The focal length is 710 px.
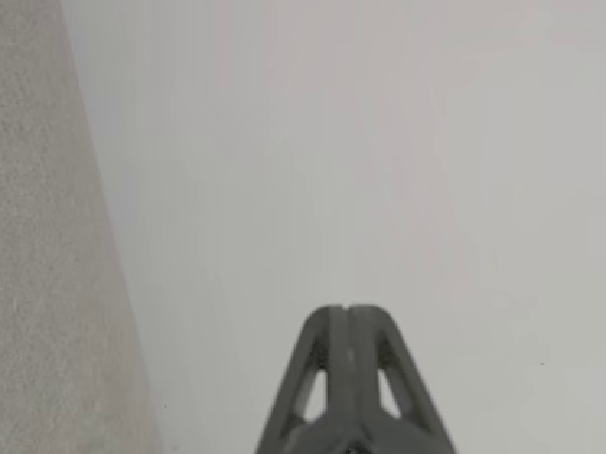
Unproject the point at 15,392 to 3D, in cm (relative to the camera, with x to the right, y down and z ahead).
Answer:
(-11.7, 6.8, 30.3)

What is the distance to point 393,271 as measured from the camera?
2.208ft

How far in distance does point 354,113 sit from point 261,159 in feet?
0.304

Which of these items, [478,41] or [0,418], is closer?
[0,418]

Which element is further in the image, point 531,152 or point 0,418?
point 531,152

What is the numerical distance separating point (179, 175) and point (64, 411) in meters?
0.321

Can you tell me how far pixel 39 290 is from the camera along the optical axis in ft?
1.093

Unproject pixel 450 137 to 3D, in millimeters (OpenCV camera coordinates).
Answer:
(126, -76, 591)

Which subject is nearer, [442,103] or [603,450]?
[442,103]

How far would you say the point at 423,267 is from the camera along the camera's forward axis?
0.667 meters

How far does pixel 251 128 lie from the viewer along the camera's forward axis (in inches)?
24.07

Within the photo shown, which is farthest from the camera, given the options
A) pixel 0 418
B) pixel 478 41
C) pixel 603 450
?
pixel 603 450

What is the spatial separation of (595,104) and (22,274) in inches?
17.67

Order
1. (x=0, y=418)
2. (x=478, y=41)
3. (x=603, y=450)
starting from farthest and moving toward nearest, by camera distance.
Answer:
(x=603, y=450), (x=478, y=41), (x=0, y=418)

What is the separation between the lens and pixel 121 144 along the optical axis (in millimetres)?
631

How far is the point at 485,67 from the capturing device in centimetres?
55.4

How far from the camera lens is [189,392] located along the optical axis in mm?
797

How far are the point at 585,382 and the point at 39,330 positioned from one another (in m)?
0.577

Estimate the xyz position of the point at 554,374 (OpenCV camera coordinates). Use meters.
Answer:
(0.261, 0.151, 0.718)

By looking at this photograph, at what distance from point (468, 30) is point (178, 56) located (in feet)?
0.761

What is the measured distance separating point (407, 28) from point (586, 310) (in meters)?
0.328

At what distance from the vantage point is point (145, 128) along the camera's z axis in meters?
0.621

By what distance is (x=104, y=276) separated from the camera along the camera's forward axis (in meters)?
0.436
